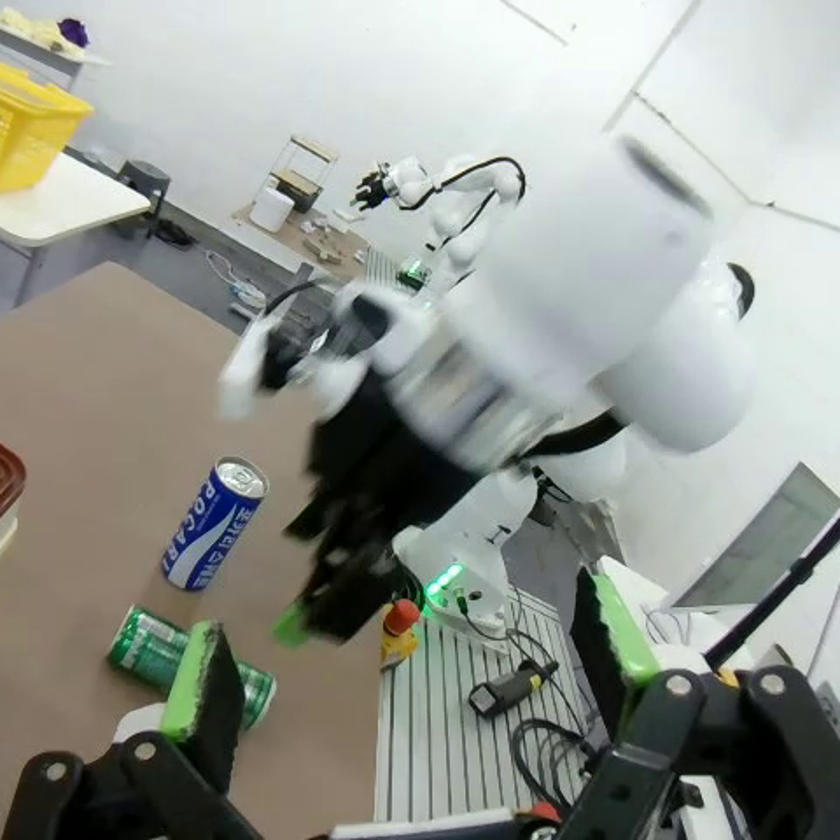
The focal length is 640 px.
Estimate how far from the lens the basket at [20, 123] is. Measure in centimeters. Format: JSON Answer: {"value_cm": 88.5}
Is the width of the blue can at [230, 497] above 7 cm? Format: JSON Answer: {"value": false}
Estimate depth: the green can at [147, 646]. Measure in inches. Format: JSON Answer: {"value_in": 17.5}
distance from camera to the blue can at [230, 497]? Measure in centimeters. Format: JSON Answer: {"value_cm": 51.8}
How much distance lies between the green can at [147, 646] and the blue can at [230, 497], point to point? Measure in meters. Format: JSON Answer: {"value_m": 0.141}
